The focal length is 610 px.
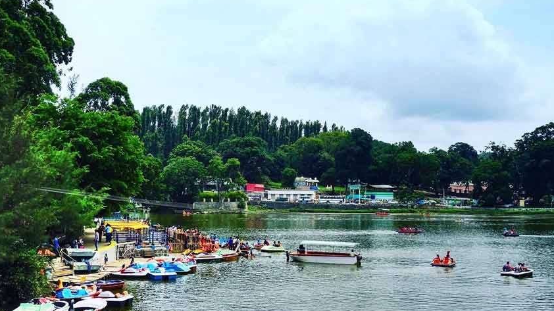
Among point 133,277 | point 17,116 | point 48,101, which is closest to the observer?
point 17,116

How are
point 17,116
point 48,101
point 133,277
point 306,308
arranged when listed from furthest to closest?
point 48,101 → point 133,277 → point 306,308 → point 17,116

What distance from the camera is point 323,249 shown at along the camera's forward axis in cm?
7368

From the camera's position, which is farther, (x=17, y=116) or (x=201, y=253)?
(x=201, y=253)

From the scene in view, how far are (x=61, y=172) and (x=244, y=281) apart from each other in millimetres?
17296

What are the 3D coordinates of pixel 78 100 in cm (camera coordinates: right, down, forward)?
(-2359, -649, 7193)

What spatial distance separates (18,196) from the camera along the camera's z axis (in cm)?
3227

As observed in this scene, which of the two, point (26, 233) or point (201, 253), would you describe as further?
point (201, 253)

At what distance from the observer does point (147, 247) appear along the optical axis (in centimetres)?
6209

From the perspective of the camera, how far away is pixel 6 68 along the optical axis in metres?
53.6

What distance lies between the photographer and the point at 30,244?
35.2m

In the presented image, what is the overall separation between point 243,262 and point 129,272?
1686cm

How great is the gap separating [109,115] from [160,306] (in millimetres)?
31743

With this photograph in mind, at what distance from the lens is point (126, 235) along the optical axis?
7134cm

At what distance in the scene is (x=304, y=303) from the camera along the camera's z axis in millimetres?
42710

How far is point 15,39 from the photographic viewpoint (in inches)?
2205

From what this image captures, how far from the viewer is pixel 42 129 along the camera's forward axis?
50386 mm

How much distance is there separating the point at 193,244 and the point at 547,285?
3718 cm

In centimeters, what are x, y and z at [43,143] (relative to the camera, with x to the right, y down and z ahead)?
(-1709, -86, 4424)

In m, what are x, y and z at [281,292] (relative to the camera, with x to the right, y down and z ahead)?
(0.31, 10.44, 46.63)

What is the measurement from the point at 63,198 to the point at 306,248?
32.5m

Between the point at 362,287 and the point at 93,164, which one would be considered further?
the point at 93,164

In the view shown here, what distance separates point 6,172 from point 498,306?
32.9 m
